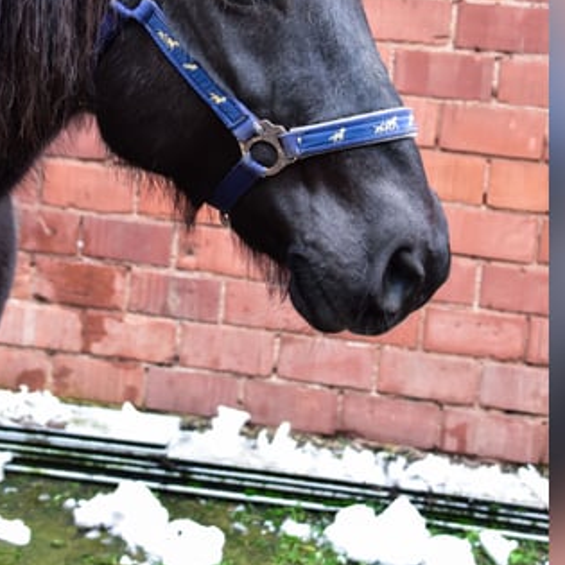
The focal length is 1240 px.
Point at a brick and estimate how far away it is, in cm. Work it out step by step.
Position in the image: (427, 375)
Edges: (379, 368), (478, 384)
Size in pixels = √((478 − 379)² + (384 − 368)²) = 100 px
Physical size ≈ 16.4 cm
Distance from the camera = focal length × physical size / size in pixels = 1240 × 16.4 / 100 = 203.4 cm
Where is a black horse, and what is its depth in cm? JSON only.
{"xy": [51, 43], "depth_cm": 108.7}
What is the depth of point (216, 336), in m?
2.104
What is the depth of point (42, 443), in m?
2.104
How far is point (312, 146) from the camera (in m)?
1.048
